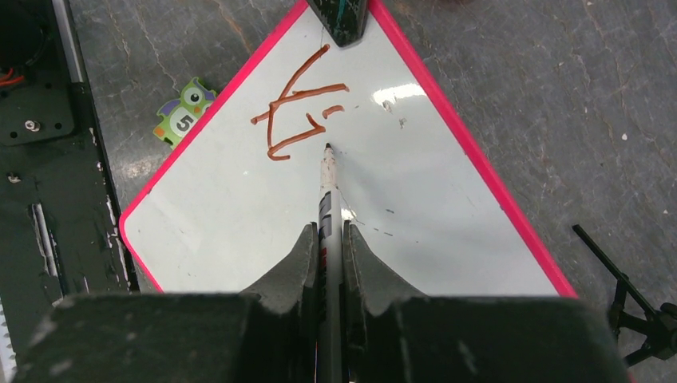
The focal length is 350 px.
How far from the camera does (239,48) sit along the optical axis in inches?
14.00

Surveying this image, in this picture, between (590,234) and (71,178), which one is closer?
(71,178)

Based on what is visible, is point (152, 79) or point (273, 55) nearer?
point (273, 55)

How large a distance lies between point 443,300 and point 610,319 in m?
0.47

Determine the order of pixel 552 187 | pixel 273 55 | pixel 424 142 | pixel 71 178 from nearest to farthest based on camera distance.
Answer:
pixel 424 142, pixel 273 55, pixel 71 178, pixel 552 187

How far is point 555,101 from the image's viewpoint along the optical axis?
0.38 m

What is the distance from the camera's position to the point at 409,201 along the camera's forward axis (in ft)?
0.56

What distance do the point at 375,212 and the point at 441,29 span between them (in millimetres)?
286

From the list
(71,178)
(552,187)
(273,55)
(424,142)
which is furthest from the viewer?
(552,187)

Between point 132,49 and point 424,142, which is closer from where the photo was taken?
point 424,142

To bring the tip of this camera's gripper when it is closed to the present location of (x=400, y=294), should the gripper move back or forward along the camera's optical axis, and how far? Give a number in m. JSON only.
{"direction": "back", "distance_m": 0.075}

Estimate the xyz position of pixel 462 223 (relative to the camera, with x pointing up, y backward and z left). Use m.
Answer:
(-0.015, -0.163, -0.059)

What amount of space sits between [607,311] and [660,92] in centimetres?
25.9

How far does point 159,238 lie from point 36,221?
0.15 meters

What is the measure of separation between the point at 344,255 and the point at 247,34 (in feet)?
1.07

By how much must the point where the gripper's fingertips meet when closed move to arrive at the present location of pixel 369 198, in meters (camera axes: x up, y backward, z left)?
(0.014, -0.031, -0.018)

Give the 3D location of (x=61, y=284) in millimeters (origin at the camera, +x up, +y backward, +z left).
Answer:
(-89, -332, 268)

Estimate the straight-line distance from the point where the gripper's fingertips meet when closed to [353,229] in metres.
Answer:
0.02

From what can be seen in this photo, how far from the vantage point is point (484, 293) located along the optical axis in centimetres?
16.9

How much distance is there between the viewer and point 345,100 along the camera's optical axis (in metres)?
0.17

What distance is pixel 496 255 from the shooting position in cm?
16.1

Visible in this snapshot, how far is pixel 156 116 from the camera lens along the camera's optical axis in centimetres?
34.7

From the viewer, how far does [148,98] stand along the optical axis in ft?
1.14

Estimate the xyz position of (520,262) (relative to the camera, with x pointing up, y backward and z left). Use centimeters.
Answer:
(-3.2, -15.7, -8.4)

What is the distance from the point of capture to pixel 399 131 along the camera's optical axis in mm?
162

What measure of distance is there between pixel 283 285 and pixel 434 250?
11.1 centimetres

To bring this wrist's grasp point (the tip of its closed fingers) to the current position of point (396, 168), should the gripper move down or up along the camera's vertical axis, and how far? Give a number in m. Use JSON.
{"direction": "up", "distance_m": 0.028}
